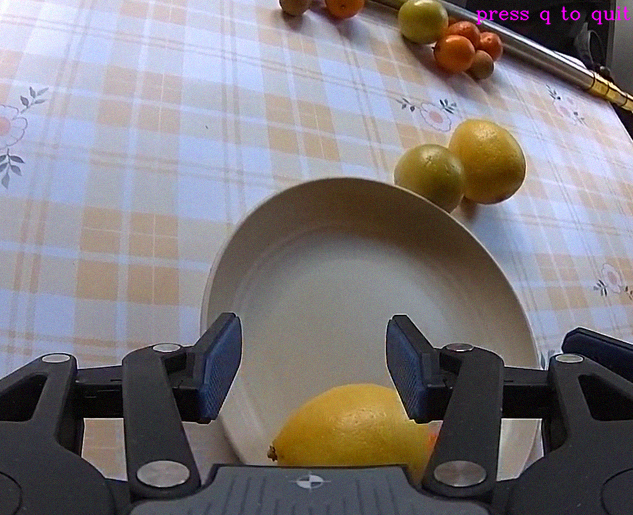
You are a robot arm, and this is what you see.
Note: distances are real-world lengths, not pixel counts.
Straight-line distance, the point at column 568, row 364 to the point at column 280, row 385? ~160 mm.
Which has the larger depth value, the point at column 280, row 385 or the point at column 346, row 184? The point at column 346, row 184.
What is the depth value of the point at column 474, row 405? ~81 mm.
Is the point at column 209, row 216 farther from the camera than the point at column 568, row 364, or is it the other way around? The point at column 209, row 216.
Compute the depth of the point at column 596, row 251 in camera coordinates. ~407 mm.
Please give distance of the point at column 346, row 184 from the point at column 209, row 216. ~77 mm.
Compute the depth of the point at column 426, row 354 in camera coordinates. ~113 mm.
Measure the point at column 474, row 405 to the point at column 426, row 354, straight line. ~32 mm.
